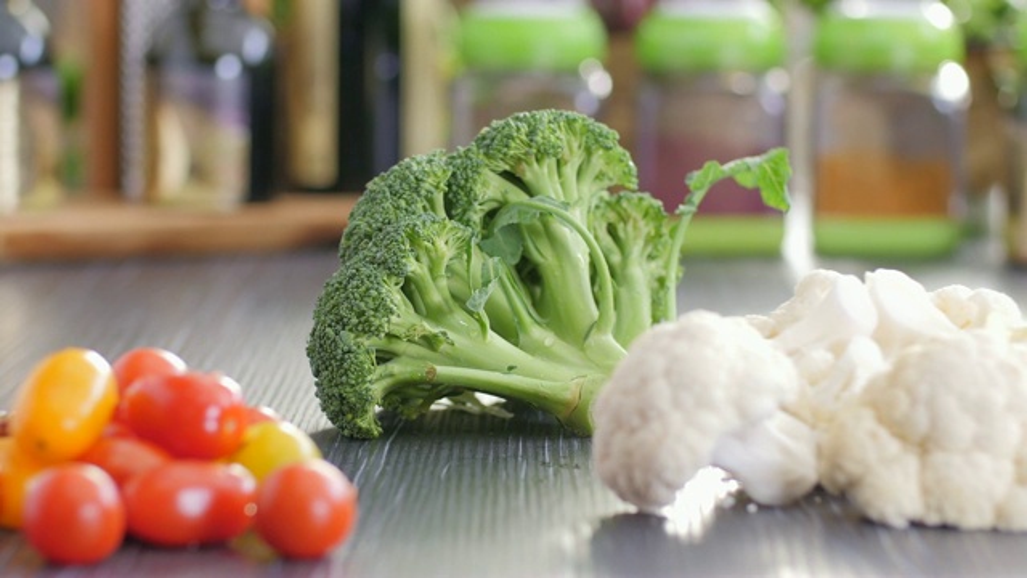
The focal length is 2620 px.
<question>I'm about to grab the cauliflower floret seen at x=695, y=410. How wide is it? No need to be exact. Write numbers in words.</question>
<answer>Six centimetres.</answer>
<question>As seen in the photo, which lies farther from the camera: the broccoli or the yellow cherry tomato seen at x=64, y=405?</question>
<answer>The broccoli.</answer>
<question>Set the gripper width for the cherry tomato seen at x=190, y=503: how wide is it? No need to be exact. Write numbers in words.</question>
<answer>Two centimetres.</answer>
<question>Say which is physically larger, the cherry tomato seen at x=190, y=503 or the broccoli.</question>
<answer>The broccoli.</answer>
